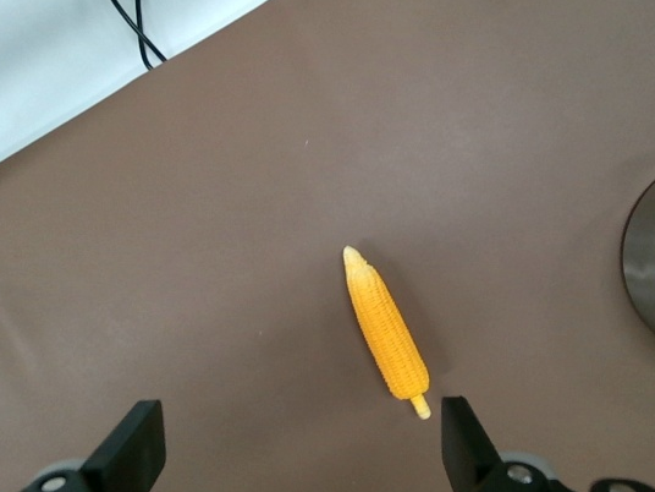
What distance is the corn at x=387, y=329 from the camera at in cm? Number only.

51.7

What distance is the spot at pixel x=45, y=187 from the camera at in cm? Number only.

59.5

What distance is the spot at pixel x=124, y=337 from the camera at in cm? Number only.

59.4

